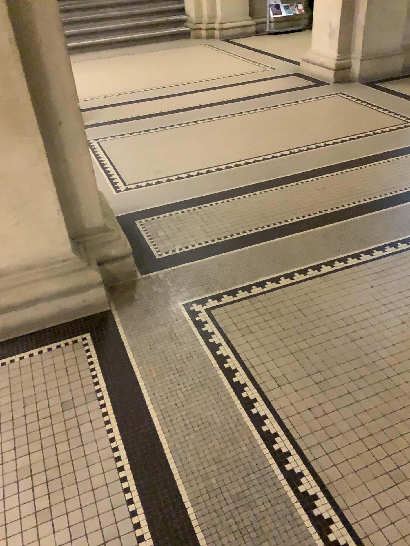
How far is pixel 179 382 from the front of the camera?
1817 mm

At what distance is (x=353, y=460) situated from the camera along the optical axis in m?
1.50

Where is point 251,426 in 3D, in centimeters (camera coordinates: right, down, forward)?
(16, 54, 163)

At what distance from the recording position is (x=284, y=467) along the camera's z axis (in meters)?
1.50

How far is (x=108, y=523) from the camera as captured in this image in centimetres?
138

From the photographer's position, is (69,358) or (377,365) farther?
(69,358)

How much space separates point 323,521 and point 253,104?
169 inches

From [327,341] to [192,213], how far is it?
1.36 meters

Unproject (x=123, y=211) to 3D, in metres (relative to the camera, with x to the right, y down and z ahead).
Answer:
(-0.54, -0.41, 3.06)

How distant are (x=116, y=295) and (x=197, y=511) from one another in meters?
1.16

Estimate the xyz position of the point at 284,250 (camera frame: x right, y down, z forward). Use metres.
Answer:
(0.44, -0.13, 2.57)

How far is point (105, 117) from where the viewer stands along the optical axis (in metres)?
4.77

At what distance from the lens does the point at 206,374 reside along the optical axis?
6.06ft

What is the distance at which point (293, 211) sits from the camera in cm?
292

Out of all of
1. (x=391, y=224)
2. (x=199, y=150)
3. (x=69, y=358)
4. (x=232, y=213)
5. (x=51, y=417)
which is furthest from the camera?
(x=199, y=150)

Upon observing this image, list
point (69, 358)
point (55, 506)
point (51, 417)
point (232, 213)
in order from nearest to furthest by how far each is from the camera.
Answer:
point (55, 506) → point (51, 417) → point (69, 358) → point (232, 213)

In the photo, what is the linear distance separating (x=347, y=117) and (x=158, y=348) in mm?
3315

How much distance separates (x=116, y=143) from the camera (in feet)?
13.5

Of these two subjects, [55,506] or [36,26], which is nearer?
[55,506]

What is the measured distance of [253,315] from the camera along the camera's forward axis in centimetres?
212

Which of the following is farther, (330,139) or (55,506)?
(330,139)

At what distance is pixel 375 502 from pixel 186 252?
1572 mm

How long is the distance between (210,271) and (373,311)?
32.4 inches
